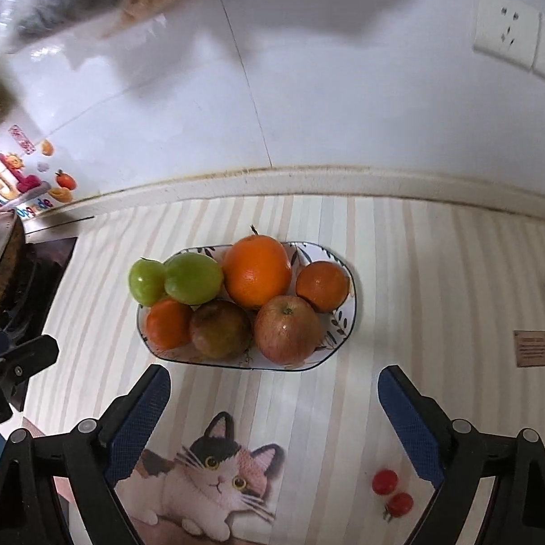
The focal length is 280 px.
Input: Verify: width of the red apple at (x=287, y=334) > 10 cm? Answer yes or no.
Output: no
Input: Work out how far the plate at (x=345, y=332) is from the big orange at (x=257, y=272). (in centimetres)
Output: 10.8 cm
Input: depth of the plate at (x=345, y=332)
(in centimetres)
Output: 27.7 cm
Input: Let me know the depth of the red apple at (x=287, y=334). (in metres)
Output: 0.250 m
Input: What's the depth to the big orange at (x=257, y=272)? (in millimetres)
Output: 273 mm
